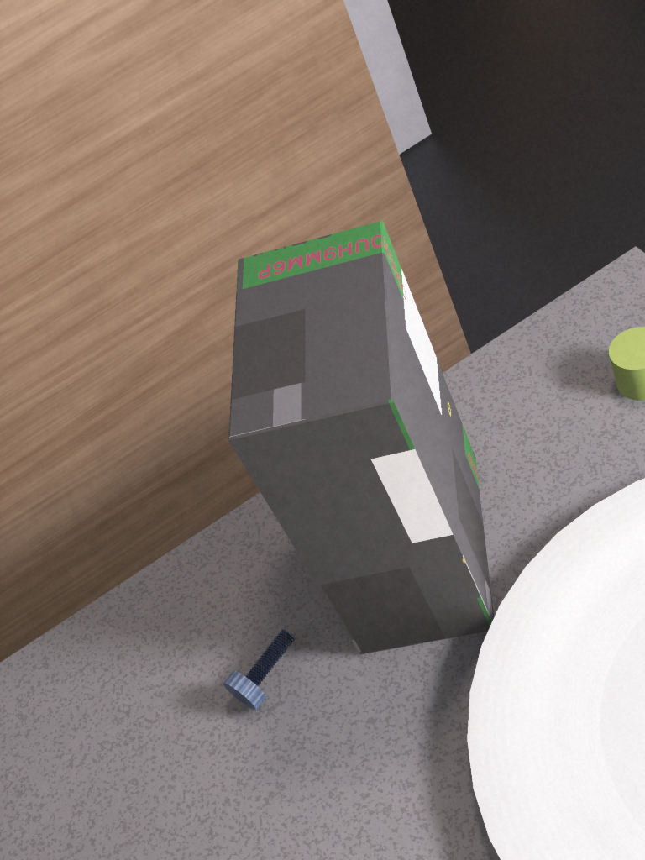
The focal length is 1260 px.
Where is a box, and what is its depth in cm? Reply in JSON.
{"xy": [359, 439], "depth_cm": 45.6}
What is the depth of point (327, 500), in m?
0.48
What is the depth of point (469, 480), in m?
0.58
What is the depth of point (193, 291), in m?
1.00
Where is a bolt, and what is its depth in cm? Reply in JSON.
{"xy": [258, 673], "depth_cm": 56.7}
